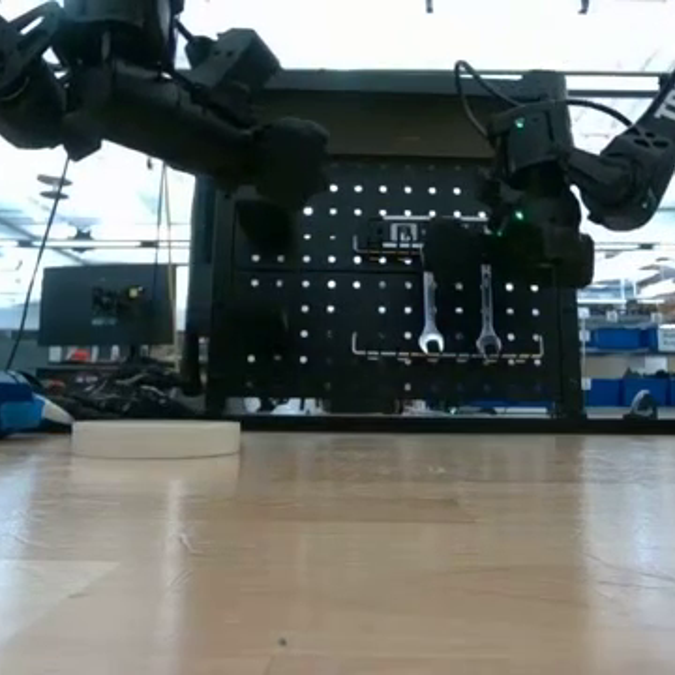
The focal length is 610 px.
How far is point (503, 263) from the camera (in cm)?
63.9
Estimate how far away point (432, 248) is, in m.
0.648
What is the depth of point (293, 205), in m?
0.446
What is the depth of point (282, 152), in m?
0.435
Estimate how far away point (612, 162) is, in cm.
50.8
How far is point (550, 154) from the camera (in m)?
0.554
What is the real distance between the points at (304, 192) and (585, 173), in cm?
24.5
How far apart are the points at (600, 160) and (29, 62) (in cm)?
43.0
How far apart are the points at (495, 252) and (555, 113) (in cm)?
14.3
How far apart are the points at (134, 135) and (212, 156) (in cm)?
6.0
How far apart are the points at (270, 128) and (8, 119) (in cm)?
17.0
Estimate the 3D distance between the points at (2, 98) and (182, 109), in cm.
11.1
